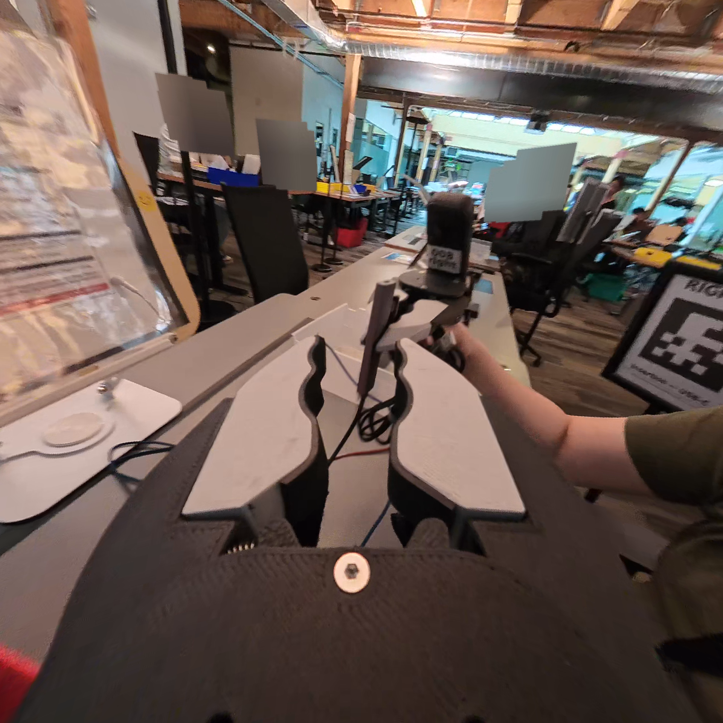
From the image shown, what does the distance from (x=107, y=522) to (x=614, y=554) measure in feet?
1.488

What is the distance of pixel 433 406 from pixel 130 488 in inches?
17.23

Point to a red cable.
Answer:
[352, 454]

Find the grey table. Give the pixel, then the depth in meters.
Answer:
(234, 352), 0.657 meters

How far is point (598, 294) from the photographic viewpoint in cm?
440.2

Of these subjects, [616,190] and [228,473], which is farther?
[616,190]

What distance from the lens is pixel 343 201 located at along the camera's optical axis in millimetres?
4260

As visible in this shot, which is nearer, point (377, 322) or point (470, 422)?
point (470, 422)

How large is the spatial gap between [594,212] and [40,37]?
2.129 metres

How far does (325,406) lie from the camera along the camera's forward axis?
0.551 m

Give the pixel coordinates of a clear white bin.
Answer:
(332, 317)

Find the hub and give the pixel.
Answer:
(381, 309)

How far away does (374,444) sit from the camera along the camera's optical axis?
493 mm

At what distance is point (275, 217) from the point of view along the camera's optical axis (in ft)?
3.849

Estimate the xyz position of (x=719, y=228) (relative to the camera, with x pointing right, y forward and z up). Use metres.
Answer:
(5.659, 4.801, 2.101)

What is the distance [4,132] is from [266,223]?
0.889 m

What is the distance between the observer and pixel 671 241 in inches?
157.07

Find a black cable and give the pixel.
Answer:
(375, 426)

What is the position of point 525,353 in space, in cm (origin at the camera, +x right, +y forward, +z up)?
(135.1, 249.3, 6.3)

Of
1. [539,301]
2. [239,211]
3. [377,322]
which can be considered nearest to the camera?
[377,322]

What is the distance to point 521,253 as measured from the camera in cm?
197.8

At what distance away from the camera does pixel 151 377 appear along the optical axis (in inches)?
21.49
